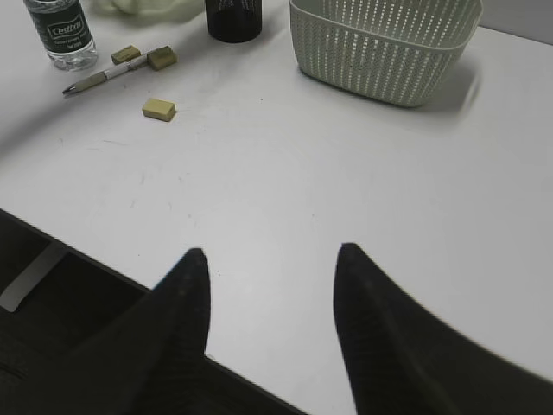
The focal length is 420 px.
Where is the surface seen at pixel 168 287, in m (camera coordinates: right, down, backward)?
(-0.024, 0.021, -0.094)

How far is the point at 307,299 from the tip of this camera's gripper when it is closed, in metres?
0.25

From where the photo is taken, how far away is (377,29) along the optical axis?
59.3 centimetres

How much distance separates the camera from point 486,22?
24.39 inches

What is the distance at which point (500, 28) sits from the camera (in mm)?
615

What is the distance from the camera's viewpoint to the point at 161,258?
385 mm

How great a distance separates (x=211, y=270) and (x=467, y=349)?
322mm

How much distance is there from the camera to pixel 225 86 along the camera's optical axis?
0.54m

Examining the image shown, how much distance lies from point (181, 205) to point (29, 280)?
0.91 meters

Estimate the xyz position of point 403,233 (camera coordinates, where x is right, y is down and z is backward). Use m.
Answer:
(0.118, 0.040, -0.402)

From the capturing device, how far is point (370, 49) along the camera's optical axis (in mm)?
461

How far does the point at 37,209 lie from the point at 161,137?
144 mm

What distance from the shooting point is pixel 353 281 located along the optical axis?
10.1 centimetres

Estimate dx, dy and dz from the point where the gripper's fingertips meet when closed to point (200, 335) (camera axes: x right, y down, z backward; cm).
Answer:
(-1.8, 1.1, 1.4)

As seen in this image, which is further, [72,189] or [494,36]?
[494,36]

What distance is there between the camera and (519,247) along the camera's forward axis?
15.47 inches

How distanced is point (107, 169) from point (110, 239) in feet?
0.29

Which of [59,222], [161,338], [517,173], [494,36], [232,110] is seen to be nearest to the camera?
[161,338]

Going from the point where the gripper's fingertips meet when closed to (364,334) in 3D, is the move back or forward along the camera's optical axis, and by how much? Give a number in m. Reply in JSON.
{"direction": "back", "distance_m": 0.027}

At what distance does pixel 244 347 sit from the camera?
337 millimetres

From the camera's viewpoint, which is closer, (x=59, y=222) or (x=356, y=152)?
(x=59, y=222)

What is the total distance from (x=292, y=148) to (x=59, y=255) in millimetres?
944

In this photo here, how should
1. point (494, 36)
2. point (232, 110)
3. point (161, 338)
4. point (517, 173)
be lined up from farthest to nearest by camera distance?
point (494, 36) → point (232, 110) → point (517, 173) → point (161, 338)

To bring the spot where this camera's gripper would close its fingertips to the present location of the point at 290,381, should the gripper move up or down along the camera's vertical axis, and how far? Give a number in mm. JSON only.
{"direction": "down", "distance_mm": 118}

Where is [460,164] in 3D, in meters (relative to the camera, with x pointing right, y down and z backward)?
(0.194, -0.029, -0.456)

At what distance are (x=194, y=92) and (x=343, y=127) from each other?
18.9 centimetres
